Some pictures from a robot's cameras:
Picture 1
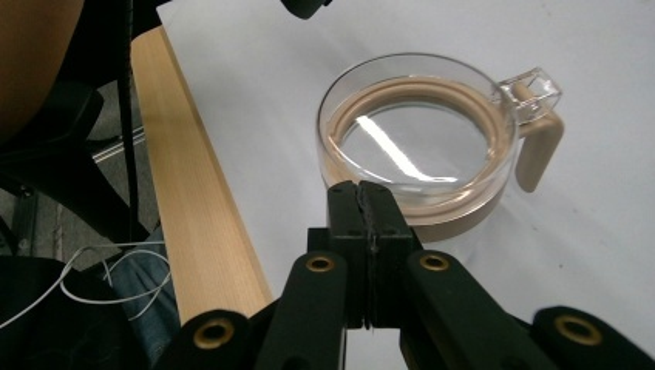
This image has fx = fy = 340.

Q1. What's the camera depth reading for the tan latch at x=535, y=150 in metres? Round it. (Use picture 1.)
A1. 0.16

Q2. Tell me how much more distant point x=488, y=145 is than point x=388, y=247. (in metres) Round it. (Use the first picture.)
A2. 0.06

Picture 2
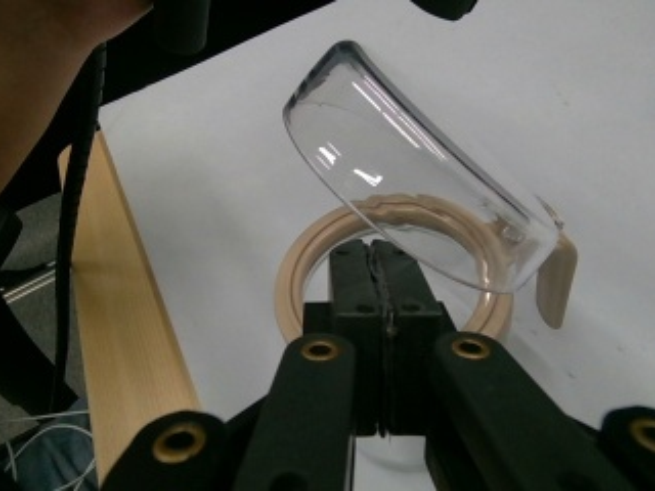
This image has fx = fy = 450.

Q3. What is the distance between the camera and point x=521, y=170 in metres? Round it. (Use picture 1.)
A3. 0.19

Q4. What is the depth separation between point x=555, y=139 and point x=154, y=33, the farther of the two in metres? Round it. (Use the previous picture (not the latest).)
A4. 0.28

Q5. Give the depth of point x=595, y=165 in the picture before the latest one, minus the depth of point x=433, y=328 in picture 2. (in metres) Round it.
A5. 0.14

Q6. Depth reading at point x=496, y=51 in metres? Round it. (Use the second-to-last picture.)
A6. 0.29

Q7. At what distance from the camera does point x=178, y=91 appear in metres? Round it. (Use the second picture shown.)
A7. 0.46

